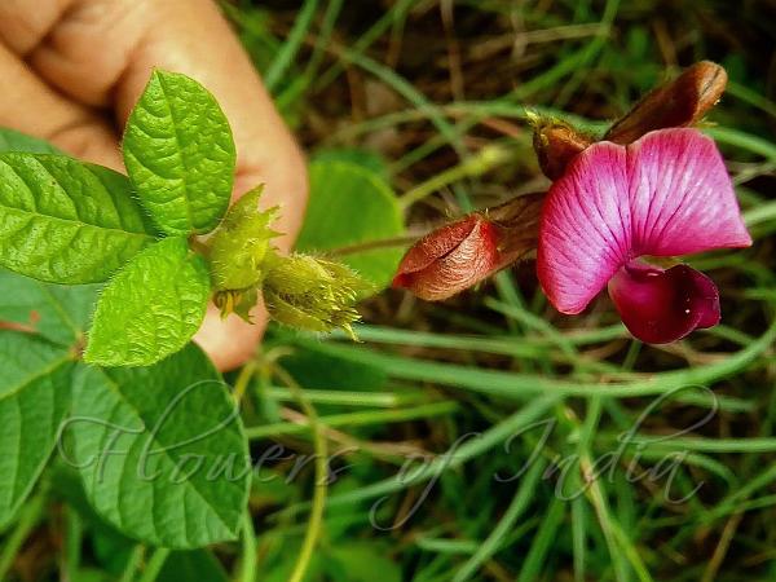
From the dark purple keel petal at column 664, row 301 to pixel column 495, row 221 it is 0.8 inches.
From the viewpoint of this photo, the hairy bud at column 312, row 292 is 6.6 inches away.
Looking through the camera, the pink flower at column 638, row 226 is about 6.4 inches away.
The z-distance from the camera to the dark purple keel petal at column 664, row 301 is 6.5 inches.
